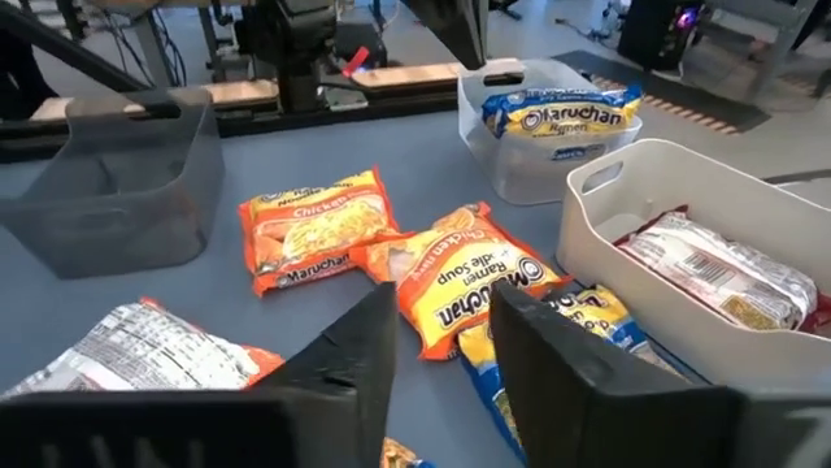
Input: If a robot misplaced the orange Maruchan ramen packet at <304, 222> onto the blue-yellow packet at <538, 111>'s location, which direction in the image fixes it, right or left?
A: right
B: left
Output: B
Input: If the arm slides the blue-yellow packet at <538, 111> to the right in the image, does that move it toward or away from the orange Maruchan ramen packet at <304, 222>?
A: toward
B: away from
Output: B
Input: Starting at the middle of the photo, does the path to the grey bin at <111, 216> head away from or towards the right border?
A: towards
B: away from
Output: B
